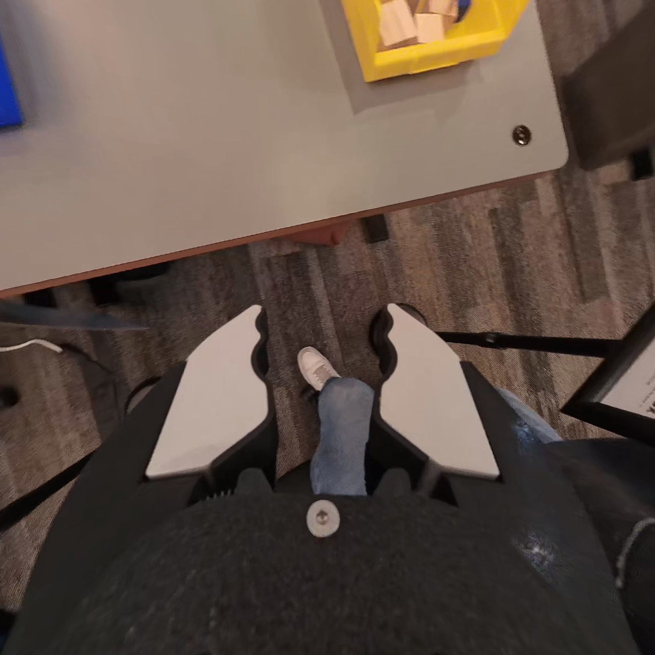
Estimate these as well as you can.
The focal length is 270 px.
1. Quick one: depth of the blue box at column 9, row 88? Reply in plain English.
The range from the camera to the blue box at column 9, row 88 is 0.345 metres.
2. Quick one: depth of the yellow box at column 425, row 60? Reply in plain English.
The range from the camera to the yellow box at column 425, row 60 is 0.379 metres.
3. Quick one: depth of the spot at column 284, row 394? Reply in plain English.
The range from the camera to the spot at column 284, row 394 is 1.078 metres.
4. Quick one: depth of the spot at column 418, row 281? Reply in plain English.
The range from the camera to the spot at column 418, row 281 is 1.140 metres.
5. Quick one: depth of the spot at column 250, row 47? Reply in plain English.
The range from the camera to the spot at column 250, row 47 is 0.392 metres.
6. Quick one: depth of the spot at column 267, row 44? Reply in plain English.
The range from the camera to the spot at column 267, row 44 is 0.395 metres.
